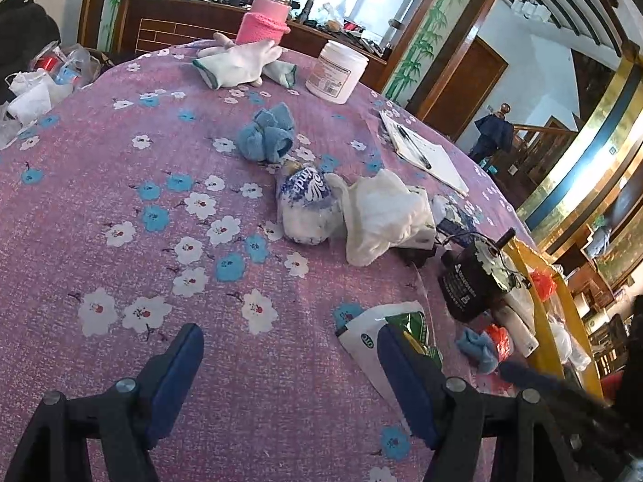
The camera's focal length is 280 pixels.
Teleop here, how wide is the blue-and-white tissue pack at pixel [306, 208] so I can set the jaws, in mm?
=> 47 mm
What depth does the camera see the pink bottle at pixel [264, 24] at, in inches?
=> 14.2 in
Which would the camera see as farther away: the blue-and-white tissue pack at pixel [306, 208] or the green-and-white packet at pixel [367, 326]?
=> the blue-and-white tissue pack
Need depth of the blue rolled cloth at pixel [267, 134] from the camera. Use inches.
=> 9.0 in
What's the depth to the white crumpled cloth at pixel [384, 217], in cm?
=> 18.6 cm
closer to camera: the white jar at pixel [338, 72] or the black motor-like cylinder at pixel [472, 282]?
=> the black motor-like cylinder
